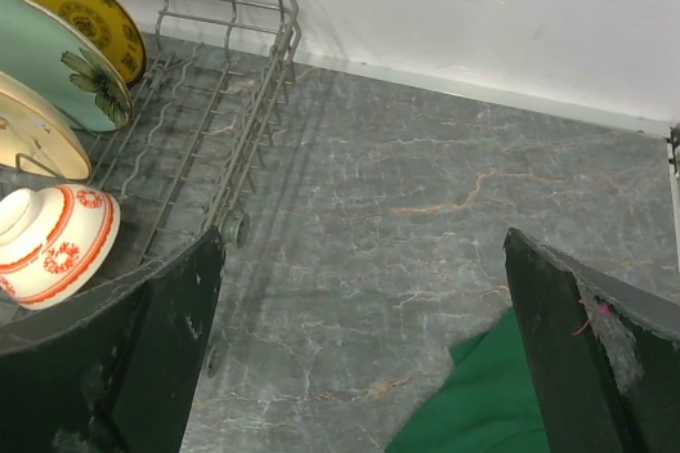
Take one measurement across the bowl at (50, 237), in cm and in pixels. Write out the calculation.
Physical size ≈ 9.6 cm
Opposite edges: (9, 194), (91, 276)
Size in pixels = √((91 − 9)² + (276 − 194)²) = 116 px
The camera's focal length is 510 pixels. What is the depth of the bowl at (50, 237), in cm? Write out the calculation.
Depth = focal length × physical size / size in pixels = 510 × 9.6 / 116 = 42.2 cm
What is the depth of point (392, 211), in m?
0.512
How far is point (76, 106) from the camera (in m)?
0.518
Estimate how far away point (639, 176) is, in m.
0.549
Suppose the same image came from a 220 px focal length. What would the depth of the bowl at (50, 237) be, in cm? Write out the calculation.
Depth = focal length × physical size / size in pixels = 220 × 9.6 / 116 = 18.2 cm
